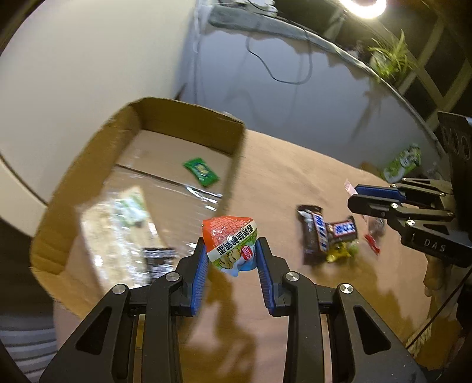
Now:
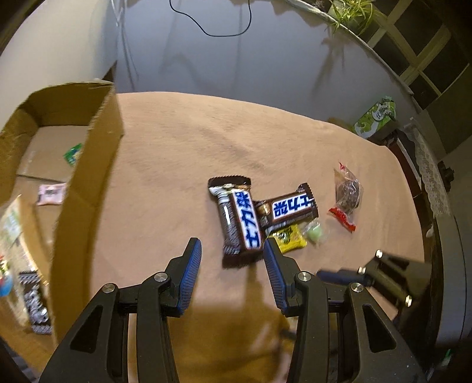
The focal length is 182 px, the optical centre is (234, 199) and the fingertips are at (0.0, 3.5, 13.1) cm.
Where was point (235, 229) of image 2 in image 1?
[315, 239]
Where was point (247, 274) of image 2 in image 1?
[316, 270]
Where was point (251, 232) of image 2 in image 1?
[323, 241]
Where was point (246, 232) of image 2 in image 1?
[321, 241]
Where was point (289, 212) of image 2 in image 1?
[343, 232]
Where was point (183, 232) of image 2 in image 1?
[280, 238]
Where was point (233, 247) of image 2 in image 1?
[313, 250]
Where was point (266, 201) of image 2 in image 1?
[331, 224]
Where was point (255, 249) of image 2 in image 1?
[325, 252]
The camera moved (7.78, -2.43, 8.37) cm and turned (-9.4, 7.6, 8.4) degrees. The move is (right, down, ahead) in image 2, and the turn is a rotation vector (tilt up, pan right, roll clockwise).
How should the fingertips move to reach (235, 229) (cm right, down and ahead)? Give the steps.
Match in image 1: (315, 239)
Lens distortion: too large to triangulate
Depth by eye ~ 14.6 cm
Right of the camera = (x - centre x) * depth / focal length = (235 - 234) * 14.6 / 182 = 0.1 cm
Down from the camera = (y - centre y) * depth / focal length = (229 - 199) * 14.6 / 182 = 2.4 cm
Offset = (right, down, depth) - fingertips = (0.1, 2.4, 14.6) - (0.0, 3.5, 13.1) = (0.1, -1.1, 1.5) cm
If I closed now, would that point be between the fingertips? no
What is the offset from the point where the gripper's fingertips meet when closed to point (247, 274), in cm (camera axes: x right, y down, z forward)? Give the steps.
Match in image 1: (316, 270)
Lens distortion: too large to triangulate
Depth by eye ~ 15.4 cm
Right of the camera ~ 1.2 cm
Down from the camera ~ 6.7 cm
Offset = (right, down, depth) - fingertips = (1.2, 6.7, 15.4) - (0.0, 3.5, 13.1) = (1.2, 3.2, 2.3) cm
If I closed now, would that point be between the fingertips? no
